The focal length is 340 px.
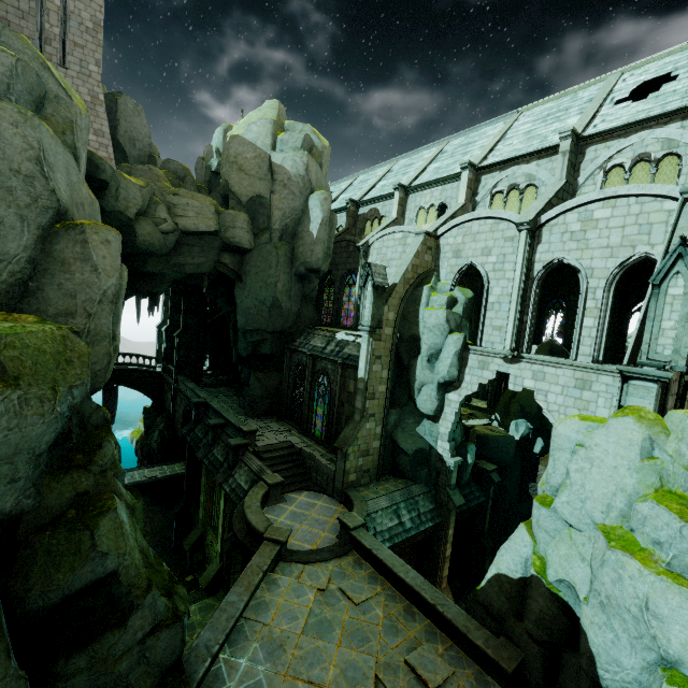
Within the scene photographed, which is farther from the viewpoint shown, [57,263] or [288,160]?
[288,160]

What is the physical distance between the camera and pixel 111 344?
1140 centimetres

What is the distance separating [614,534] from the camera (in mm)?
8383

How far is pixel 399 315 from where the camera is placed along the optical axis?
64.3 ft

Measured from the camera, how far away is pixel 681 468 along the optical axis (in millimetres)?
8320

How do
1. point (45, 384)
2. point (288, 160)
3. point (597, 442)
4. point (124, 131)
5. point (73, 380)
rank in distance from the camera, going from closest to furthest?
point (45, 384), point (73, 380), point (597, 442), point (288, 160), point (124, 131)

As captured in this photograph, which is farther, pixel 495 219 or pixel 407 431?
pixel 407 431

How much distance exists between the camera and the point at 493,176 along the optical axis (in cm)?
2177

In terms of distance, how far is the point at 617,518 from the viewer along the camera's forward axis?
875 centimetres

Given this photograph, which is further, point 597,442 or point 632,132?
point 632,132

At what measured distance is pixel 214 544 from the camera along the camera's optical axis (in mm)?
23016

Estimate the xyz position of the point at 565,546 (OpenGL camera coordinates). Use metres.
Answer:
(6.43, -5.87, -9.96)

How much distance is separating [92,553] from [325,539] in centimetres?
1056

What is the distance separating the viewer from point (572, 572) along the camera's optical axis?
9469 mm

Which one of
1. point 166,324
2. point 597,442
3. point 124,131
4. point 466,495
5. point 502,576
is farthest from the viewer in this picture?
point 166,324

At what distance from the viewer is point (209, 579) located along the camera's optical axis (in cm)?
2106

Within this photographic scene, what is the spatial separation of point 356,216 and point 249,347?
618 inches

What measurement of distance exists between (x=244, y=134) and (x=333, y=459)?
2352cm

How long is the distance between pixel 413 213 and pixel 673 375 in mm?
20972

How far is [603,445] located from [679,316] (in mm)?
3930

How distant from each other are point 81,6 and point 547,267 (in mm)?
27779

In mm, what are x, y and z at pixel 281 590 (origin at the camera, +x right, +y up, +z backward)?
(-2279, -8942, -12469)

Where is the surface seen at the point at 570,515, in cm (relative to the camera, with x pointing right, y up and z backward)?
(654, -496, -995)
